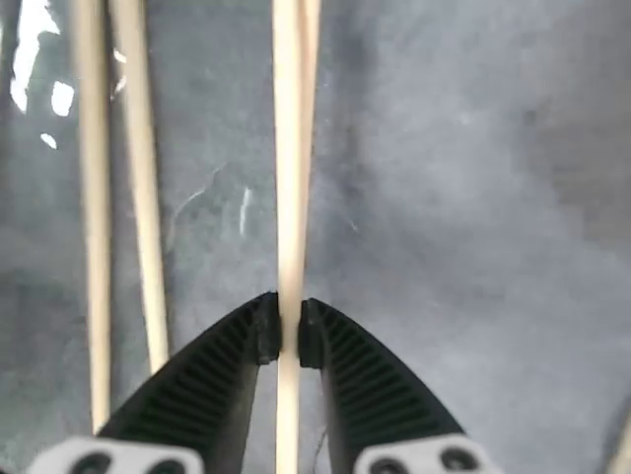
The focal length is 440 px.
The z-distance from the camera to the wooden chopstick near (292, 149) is 11.6 cm.
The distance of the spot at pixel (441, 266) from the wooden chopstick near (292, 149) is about 6.1 cm.
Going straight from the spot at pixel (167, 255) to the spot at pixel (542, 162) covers 11.4 cm.
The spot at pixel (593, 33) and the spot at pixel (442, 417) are 10.0 cm apart.
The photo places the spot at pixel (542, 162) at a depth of 12.6 cm.
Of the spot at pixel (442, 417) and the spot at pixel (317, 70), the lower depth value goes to the spot at pixel (442, 417).
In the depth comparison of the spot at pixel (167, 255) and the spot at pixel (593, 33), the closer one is the spot at pixel (593, 33).
